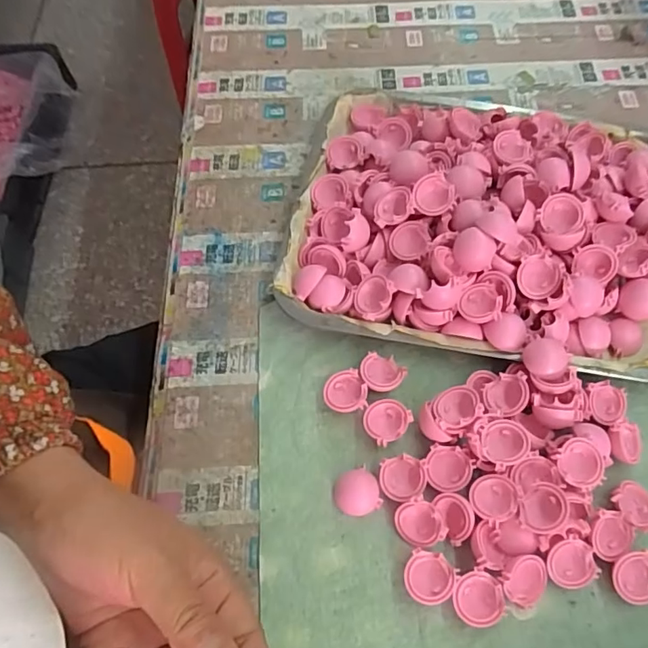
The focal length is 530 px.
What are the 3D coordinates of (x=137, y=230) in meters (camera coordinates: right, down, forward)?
(-0.479, -0.236, 1.482)

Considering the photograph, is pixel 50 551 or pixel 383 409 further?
pixel 383 409

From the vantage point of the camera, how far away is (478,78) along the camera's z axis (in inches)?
20.64

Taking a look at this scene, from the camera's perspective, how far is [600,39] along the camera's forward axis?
542 mm

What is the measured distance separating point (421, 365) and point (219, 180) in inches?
9.54

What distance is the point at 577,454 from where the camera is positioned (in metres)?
0.308

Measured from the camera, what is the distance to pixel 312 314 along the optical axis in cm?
37.9

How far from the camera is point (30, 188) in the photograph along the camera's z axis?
1441 millimetres

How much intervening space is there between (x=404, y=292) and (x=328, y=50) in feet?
1.031

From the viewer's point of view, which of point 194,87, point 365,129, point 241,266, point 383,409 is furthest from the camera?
point 194,87

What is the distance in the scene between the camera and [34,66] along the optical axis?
1.656 metres

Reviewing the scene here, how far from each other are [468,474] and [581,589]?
0.312 feet

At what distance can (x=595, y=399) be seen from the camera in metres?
0.340

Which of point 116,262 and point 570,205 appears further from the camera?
point 116,262

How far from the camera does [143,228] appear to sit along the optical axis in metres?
1.487

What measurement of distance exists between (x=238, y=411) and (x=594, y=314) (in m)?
0.256

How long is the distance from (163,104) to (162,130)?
99 mm

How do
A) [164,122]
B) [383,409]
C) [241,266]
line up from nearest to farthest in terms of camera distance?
[383,409] < [241,266] < [164,122]

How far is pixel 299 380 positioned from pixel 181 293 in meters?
0.121

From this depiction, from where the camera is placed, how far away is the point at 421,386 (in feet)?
1.209

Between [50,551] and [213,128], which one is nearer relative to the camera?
[50,551]

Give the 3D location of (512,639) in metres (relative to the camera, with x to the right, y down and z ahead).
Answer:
(0.110, 0.184, 0.280)

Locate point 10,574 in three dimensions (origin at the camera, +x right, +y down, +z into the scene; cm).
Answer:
(-12.7, 10.3, 22.0)
